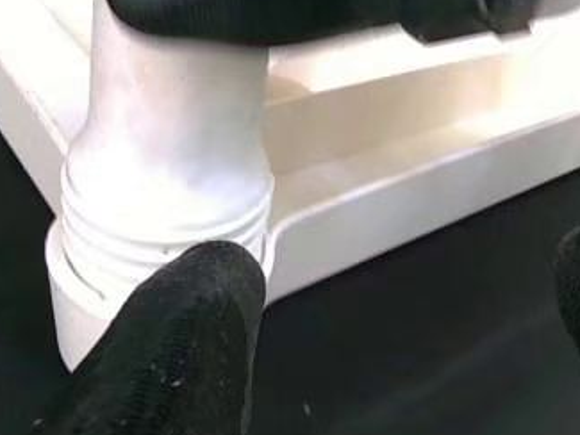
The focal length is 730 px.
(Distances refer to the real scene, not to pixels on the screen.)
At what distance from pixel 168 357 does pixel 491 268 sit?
21.6 cm

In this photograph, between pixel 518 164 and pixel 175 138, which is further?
pixel 518 164

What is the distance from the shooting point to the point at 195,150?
167 millimetres

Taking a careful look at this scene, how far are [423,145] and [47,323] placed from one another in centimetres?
16.9

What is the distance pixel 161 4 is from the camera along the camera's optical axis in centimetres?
11.6

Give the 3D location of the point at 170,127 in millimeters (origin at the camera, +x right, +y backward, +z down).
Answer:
(-26, -161, -20)

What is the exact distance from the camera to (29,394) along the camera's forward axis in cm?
19.9

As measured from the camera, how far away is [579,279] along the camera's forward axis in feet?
0.284

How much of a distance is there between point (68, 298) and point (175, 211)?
4.0 cm

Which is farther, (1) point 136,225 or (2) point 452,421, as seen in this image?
(2) point 452,421

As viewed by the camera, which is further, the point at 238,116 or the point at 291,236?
the point at 291,236

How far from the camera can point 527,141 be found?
28.4 cm

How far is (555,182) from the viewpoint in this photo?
31.7 cm

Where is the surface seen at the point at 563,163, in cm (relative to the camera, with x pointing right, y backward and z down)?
(12.3, -31.4, -2.4)

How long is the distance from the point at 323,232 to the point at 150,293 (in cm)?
15.7

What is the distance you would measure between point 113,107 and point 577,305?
0.113 meters

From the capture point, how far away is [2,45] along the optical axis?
0.264 m

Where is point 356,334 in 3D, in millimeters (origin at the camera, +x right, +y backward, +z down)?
(22, -240, 39)

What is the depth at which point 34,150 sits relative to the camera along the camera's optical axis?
0.251 m

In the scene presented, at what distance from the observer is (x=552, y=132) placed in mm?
294

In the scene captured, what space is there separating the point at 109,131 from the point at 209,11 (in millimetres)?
60
